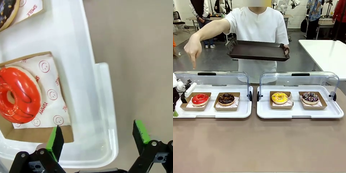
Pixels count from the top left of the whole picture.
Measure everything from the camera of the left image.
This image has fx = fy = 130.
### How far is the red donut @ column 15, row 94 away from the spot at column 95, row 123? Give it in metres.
0.128 m.

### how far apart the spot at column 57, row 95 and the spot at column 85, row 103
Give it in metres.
0.044 m.

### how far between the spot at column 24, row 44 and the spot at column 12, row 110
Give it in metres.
0.100 m.

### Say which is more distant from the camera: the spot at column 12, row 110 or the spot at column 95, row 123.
The spot at column 95, row 123.

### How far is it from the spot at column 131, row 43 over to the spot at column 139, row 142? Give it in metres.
0.127 m.

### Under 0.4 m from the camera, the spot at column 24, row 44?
Yes.

